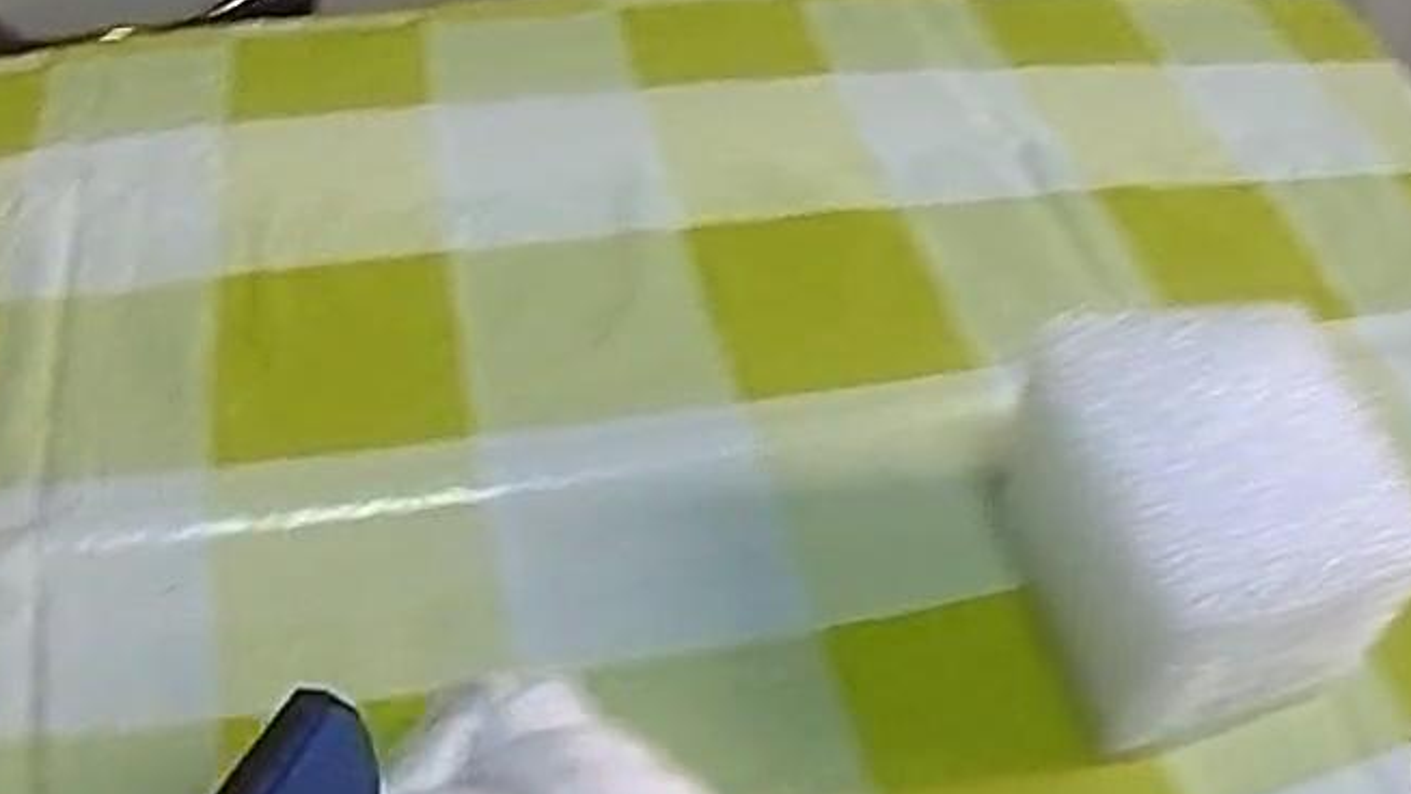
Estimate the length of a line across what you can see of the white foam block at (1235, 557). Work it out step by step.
Real size ≈ 7.8 cm
Edges: (1134, 313), (1293, 696)
Apparent size = √((1293 − 1134)² + (696 − 313)²) = 415 px
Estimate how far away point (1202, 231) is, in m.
0.35
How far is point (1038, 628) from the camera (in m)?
0.26
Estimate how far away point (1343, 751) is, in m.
0.25
